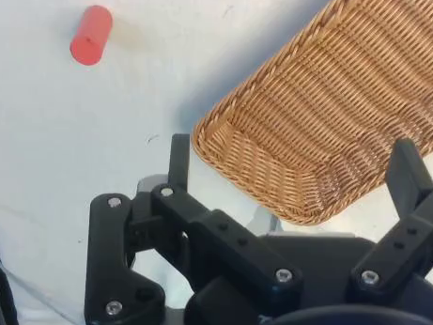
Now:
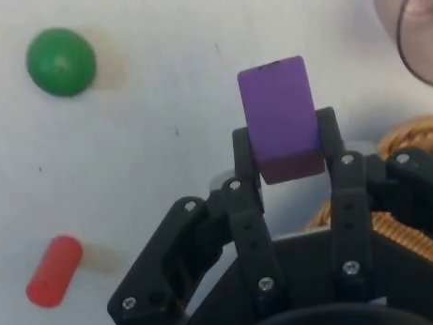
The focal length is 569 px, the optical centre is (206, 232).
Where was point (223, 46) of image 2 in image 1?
out of view
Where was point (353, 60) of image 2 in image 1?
out of view
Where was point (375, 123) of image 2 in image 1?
out of view
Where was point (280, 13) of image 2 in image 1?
out of view
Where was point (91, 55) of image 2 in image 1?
out of view
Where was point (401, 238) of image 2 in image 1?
[385, 42]
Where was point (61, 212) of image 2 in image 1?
out of view
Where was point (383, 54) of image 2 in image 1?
out of view
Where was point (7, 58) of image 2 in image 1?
out of view
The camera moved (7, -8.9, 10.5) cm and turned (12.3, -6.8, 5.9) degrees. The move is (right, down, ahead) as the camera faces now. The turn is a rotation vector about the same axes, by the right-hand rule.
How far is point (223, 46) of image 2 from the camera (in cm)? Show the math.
In image 1: out of view, so can't triangulate
Depth ≈ 38.6 cm
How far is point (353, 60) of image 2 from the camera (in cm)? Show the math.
In image 1: out of view, so can't triangulate
Depth ≈ 38.6 cm
